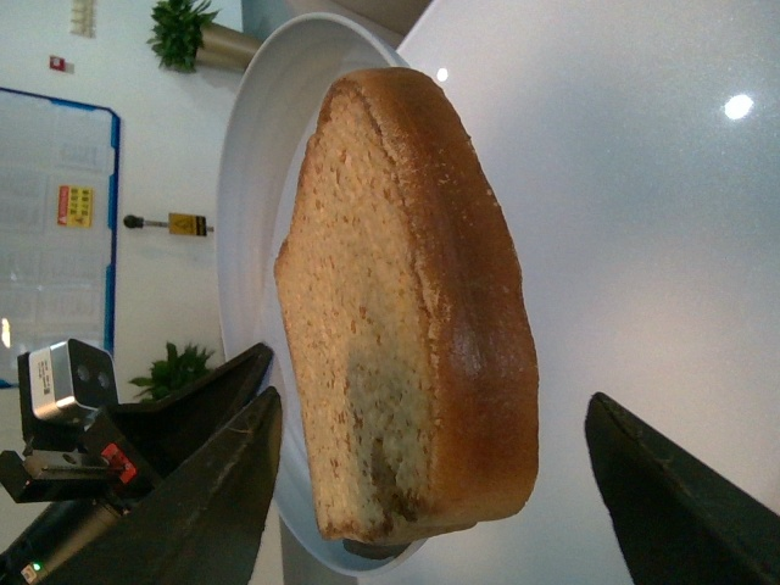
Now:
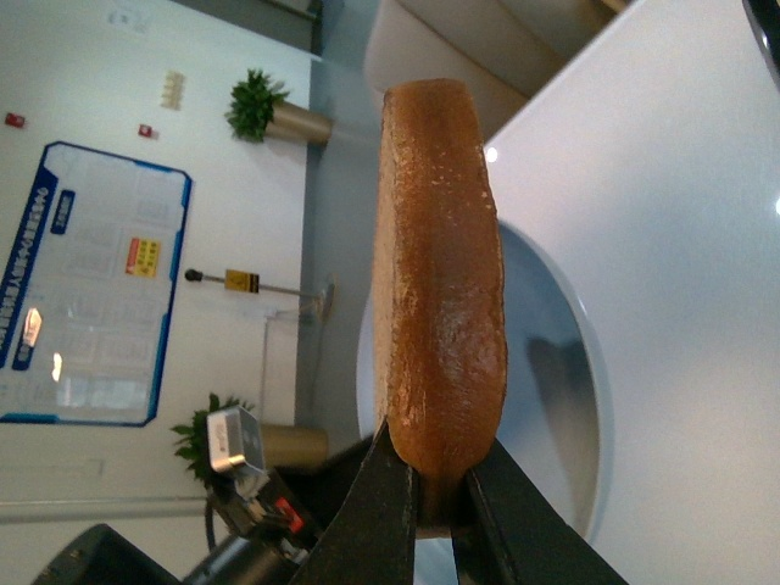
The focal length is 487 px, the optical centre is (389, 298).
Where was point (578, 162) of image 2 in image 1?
[503, 38]
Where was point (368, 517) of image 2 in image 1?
on the gripper
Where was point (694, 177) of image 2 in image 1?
[627, 35]
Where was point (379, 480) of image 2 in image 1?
on the gripper
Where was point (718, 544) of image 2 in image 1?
hidden
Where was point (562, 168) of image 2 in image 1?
[487, 48]
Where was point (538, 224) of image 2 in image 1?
[463, 117]
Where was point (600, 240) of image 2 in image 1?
[528, 126]
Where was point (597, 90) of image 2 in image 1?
out of view
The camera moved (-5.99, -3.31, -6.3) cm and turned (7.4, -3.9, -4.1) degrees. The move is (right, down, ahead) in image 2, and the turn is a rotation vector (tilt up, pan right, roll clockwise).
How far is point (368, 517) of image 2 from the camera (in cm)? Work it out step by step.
In image 1: it moves with the camera, so can't triangulate
Depth: about 6.6 cm
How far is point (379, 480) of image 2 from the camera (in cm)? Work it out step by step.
In image 1: it moves with the camera, so can't triangulate
Depth: about 7.3 cm
